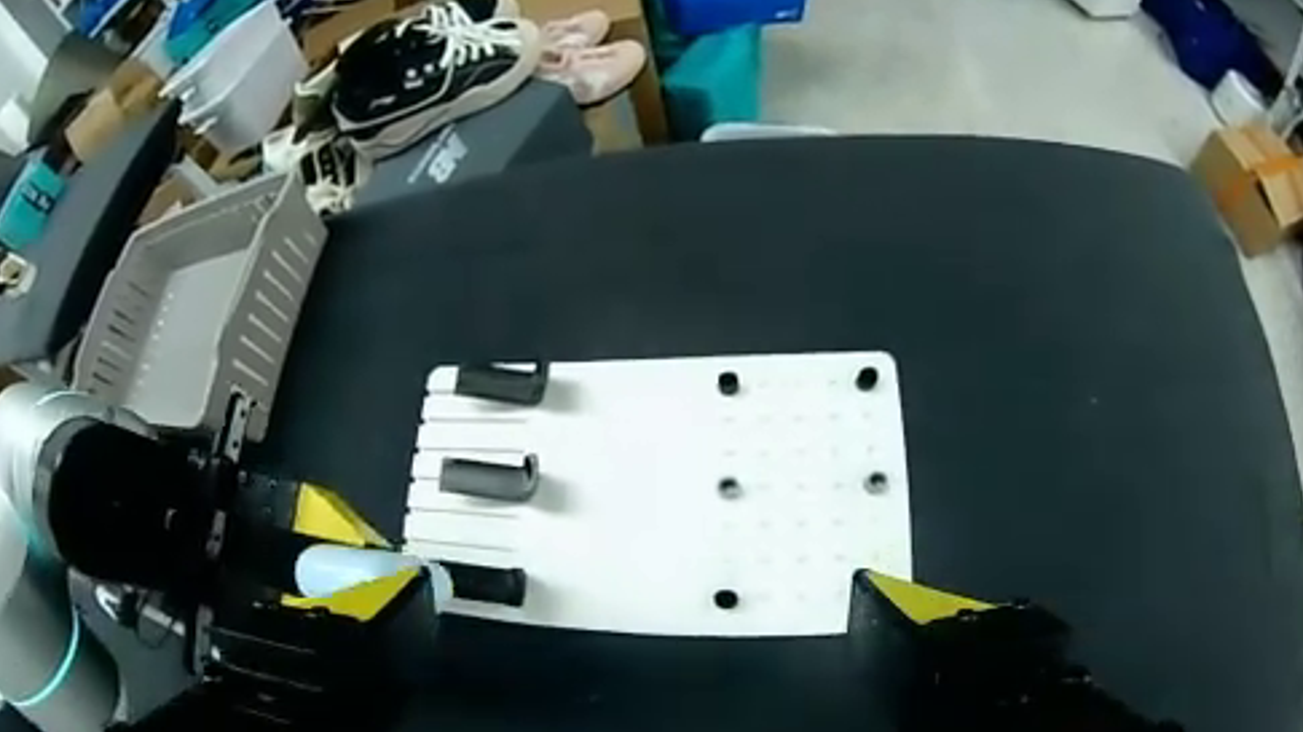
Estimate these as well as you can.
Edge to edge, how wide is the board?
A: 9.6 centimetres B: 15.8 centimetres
B
